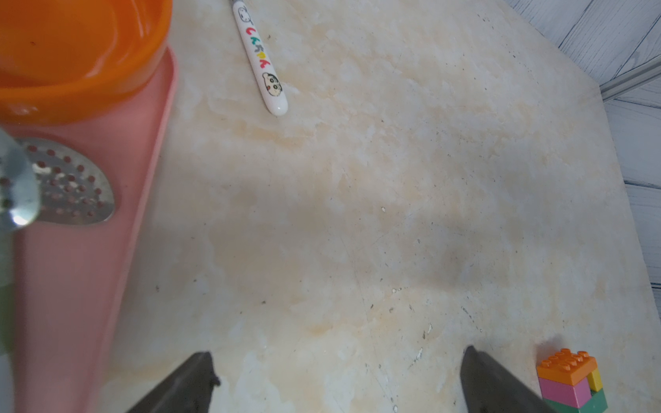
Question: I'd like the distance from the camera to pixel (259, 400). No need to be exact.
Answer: 6 inches

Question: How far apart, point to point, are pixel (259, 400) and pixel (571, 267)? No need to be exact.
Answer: 17 inches

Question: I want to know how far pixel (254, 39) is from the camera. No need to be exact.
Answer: 7 inches

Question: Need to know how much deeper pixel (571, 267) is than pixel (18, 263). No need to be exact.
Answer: 10 inches

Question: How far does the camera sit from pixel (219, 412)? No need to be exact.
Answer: 6 inches

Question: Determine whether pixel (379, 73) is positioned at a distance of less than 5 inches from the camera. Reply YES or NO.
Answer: NO

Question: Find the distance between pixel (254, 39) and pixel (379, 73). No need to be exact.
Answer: 5 inches

